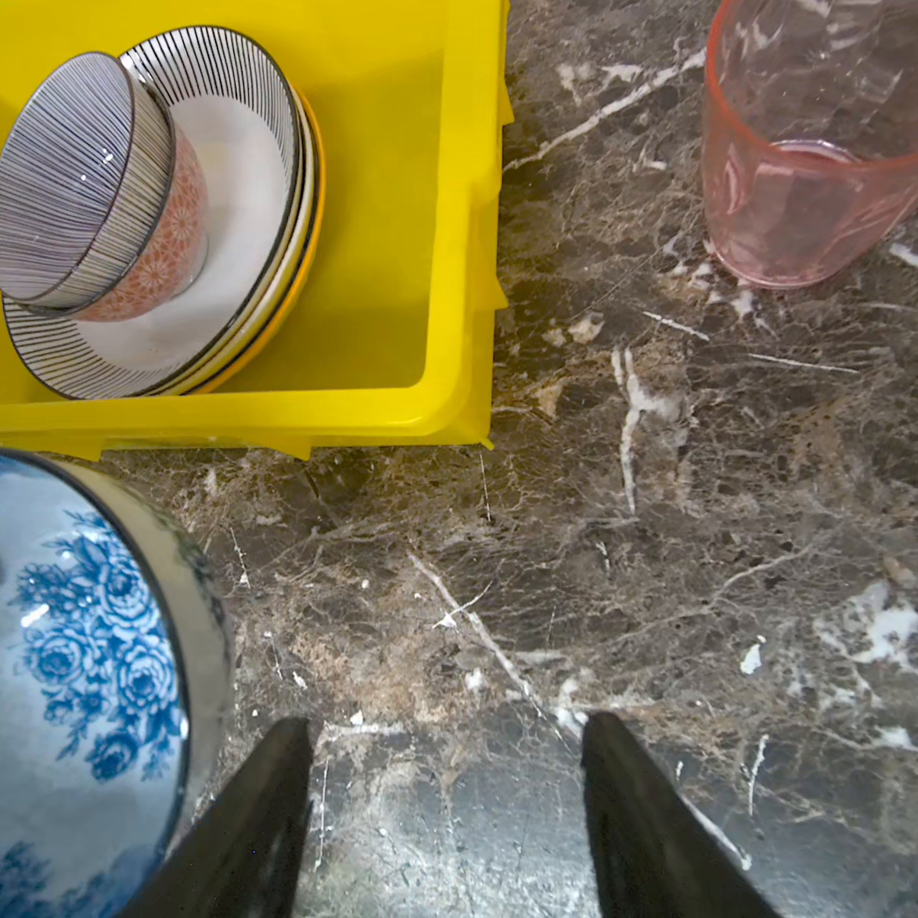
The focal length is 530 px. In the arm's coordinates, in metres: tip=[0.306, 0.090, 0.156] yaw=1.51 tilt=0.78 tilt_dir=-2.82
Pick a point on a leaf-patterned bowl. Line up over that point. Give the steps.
Leaf-patterned bowl: at (32, 750)
Where the gripper would land: (557, 649)
Error right in the image ≈ -0.149 m
Error up in the image ≈ -0.021 m
Image right, in the arm's axes = (cos(yaw), sin(yaw)) = (cos(1.51), sin(1.51)) = (0.061, 0.998)
Image up, in the arm's axes = (-sin(yaw), cos(yaw)) = (-0.998, 0.061)
Move = error right × image right + error up × image up = -0.149 × (0.061, 0.998) + (-0.021) × (-0.998, 0.061) = (0.012, -0.150) m
Target = tip + move = (0.306, 0.090) + (0.012, -0.150) = (0.318, -0.060) m
Distance to move = √(0.012² + (-0.150)²) = 0.150 m
Lined up to begin with (within 0.02 m)? 0.150 ≥ 0.02, so no
